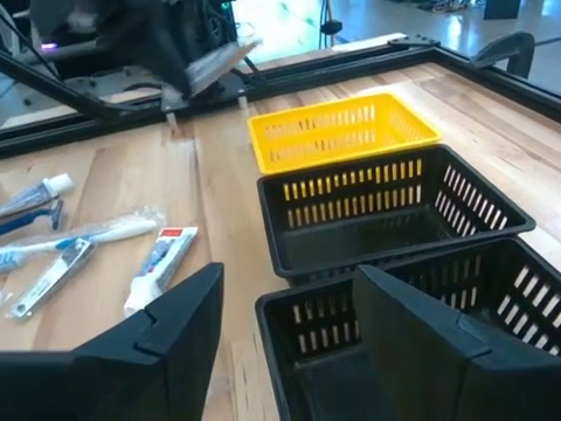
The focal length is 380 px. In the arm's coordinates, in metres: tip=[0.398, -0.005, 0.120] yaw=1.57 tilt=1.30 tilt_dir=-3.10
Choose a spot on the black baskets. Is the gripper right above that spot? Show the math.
Black baskets: at (392, 211)
Where the gripper would land: below the image
Offset right in the image ≈ 0.082 m
Offset up in the image ≈ 0.184 m
Image right, in the arm's axes = (cos(yaw), sin(yaw)) = (cos(1.57), sin(1.57)) = (0.001, 1.000)
Image up, in the arm's axes = (-sin(yaw), cos(yaw)) = (-1.000, 0.001)
Move = offset right * image right + offset up * image up = 0.082 * (0.001, 1.000) + 0.184 * (-1.000, 0.001) = (-0.184, 0.082) m
New position = tip + move = (0.398, -0.005) + (-0.184, 0.082) = (0.214, 0.077) m
Distance to move = sqrt((-0.184)^2 + 0.082^2) = 0.201 m
Lined up (within 0.02 m)? 0.201 >= 0.02, so no
